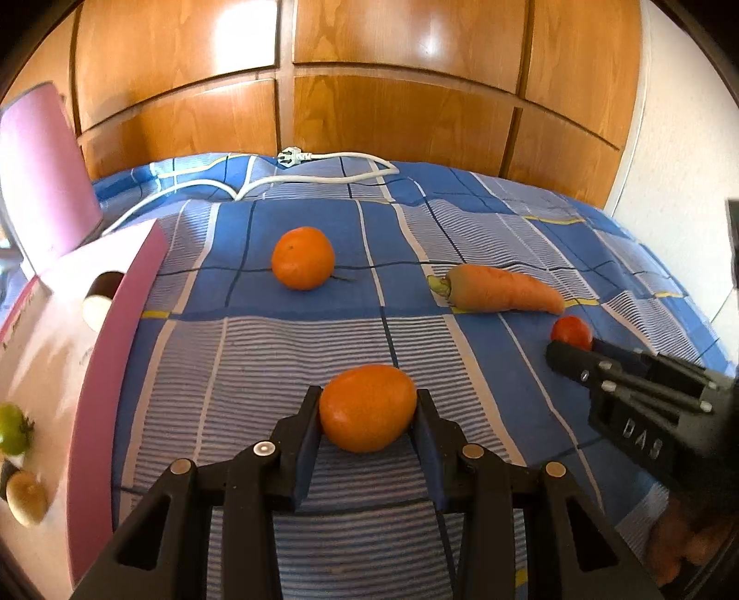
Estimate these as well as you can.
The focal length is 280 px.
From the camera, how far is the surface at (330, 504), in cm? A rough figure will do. 9 centimetres
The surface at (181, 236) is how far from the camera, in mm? 202 millimetres
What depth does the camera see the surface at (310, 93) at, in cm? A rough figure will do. 30 centimetres
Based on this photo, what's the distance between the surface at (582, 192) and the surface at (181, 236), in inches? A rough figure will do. 29 inches
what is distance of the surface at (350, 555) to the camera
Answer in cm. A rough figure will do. 7 centimetres
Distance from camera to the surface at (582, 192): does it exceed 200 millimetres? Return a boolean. True
